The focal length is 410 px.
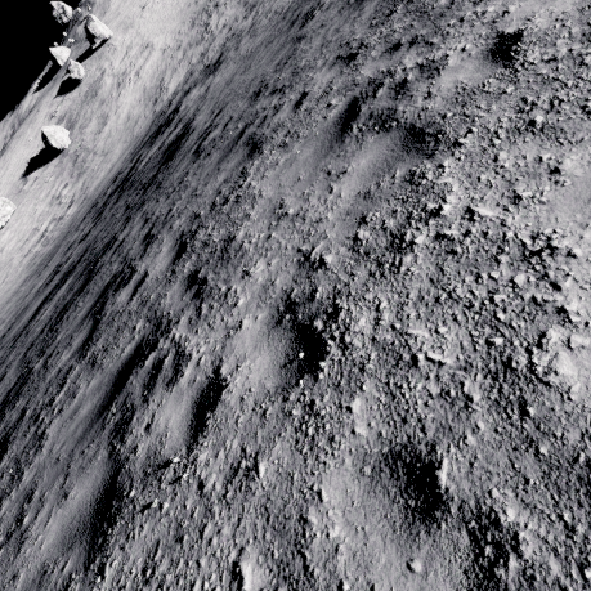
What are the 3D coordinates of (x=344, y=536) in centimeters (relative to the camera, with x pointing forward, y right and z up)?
(187, 24, -115)

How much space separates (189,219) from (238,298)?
12.0ft

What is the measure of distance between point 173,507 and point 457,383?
211 centimetres

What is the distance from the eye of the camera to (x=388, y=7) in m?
7.32

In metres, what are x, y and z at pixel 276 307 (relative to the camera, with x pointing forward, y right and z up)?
(3.58, -0.15, -0.12)

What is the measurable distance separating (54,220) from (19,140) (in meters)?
23.5

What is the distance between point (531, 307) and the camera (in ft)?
6.48

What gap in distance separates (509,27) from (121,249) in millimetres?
8707

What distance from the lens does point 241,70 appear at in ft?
51.5

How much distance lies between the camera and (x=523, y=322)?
1948 millimetres

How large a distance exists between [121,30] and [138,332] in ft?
186

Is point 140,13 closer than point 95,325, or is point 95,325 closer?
point 95,325

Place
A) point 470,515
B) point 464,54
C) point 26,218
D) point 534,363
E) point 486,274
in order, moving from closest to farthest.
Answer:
point 470,515 → point 534,363 → point 486,274 → point 464,54 → point 26,218

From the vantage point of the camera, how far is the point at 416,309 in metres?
2.47

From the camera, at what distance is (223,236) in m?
5.58

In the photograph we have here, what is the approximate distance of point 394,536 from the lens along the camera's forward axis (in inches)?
67.3

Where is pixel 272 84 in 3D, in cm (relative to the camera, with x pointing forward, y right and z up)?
(1001, -47, 483)

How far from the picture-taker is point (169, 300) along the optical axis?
5.43 meters

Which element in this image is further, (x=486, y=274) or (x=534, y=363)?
(x=486, y=274)

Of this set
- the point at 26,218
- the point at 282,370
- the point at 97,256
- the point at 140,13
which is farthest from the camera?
the point at 140,13

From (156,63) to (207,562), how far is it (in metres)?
43.6

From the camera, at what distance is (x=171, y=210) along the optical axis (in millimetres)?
8876
